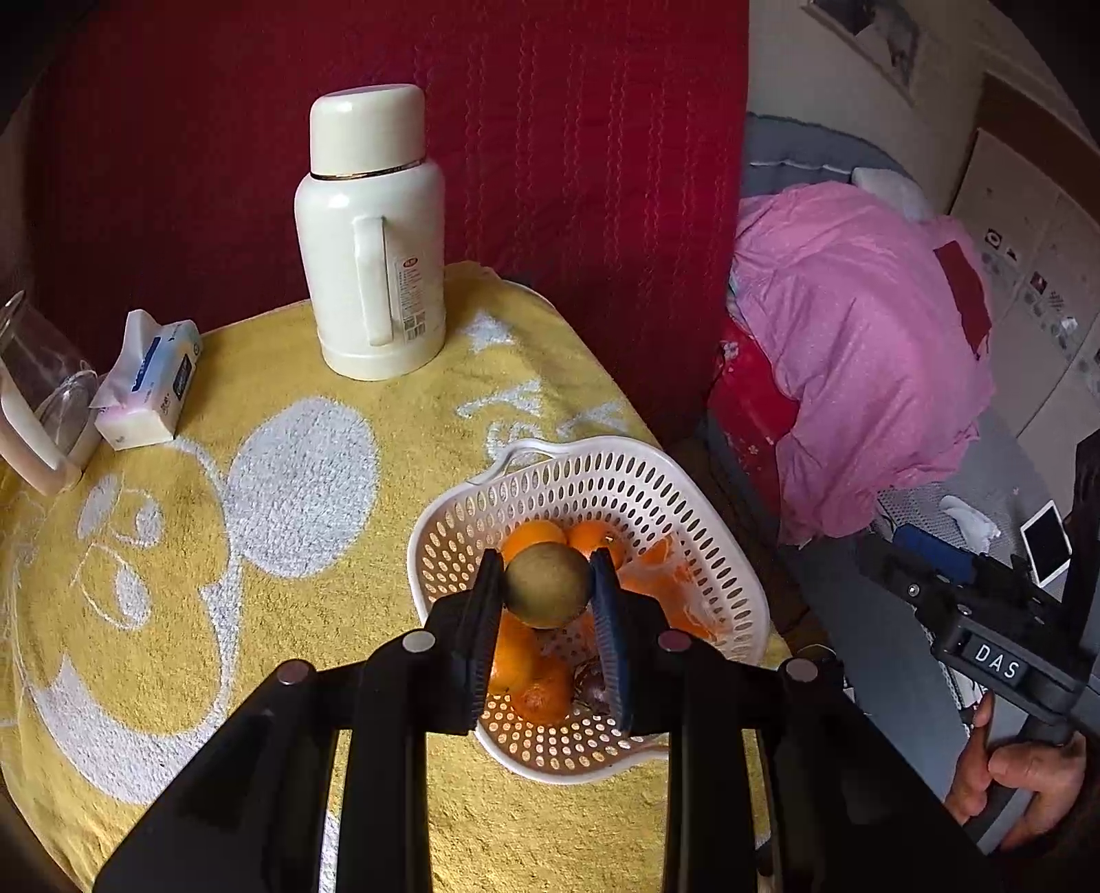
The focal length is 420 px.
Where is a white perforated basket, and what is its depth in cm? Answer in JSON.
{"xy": [624, 481], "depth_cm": 27.0}
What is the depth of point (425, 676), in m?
0.07
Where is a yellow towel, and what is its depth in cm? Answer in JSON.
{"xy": [246, 544], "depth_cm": 24.1}
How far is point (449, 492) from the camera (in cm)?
21.4
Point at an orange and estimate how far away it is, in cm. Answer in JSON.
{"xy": [593, 534], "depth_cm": 25.0}
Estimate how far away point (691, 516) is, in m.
0.24
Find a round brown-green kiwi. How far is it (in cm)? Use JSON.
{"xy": [548, 581], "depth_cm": 10.6}
